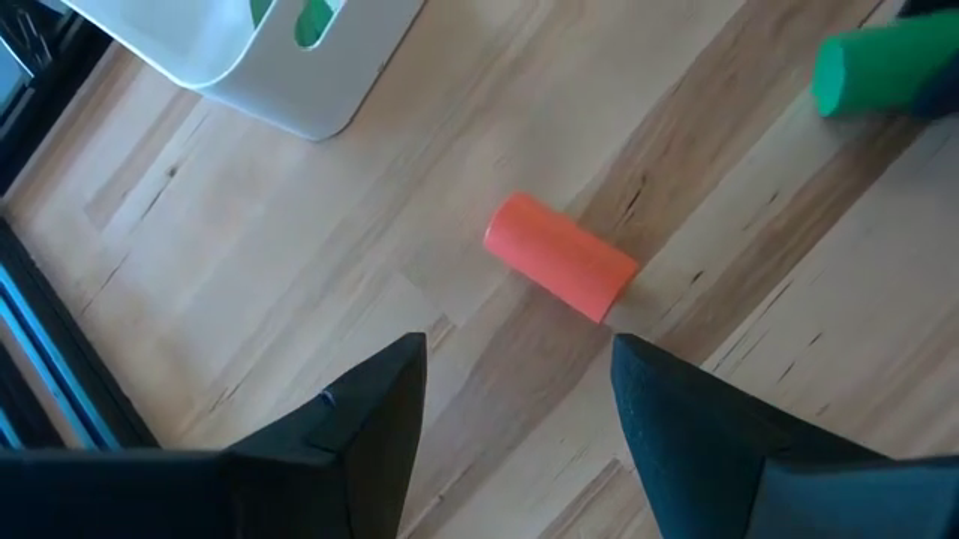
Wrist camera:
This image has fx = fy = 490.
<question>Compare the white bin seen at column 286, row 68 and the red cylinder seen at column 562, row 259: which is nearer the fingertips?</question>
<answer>The red cylinder.</answer>
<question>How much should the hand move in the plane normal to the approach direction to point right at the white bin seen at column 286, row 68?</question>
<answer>9.5 cm to the left; 6.8 cm up.</answer>
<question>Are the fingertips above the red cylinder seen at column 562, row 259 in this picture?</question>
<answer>No.</answer>
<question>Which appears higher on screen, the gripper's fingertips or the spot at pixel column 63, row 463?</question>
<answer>The gripper's fingertips.</answer>
